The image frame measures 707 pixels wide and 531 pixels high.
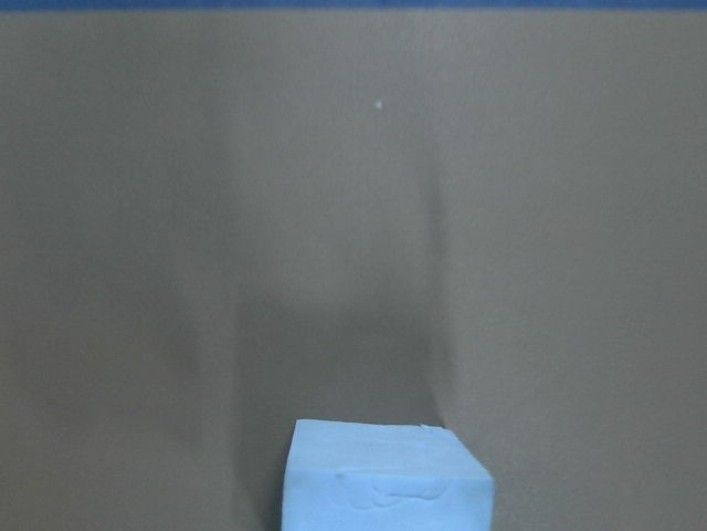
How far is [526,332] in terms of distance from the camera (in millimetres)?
213

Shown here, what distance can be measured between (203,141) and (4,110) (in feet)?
0.26

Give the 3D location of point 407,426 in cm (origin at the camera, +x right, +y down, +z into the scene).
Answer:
(2.2, 6.4, 20.8)

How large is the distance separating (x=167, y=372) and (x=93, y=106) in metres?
0.11

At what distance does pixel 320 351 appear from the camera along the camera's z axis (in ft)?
0.68

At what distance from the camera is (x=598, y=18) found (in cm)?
21.8

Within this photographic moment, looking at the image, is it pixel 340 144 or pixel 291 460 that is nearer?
pixel 291 460

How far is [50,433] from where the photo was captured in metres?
0.20

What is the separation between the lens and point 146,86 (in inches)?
8.19

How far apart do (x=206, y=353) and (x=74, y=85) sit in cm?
12.0

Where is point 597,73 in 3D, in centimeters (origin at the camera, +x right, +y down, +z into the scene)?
(10.4, -8.3, 21.8)

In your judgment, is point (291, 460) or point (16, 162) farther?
point (16, 162)

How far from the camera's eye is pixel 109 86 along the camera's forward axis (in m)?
0.21

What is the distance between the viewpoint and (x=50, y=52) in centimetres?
20.6

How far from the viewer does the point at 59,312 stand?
20.4 centimetres

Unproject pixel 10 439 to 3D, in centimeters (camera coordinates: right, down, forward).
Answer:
(-13.5, 6.8, 20.1)

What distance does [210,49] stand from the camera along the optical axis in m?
0.21

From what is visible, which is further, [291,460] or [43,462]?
[43,462]

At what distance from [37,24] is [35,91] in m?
0.03

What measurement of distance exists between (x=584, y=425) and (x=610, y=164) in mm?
110

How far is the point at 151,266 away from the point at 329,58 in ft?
0.37
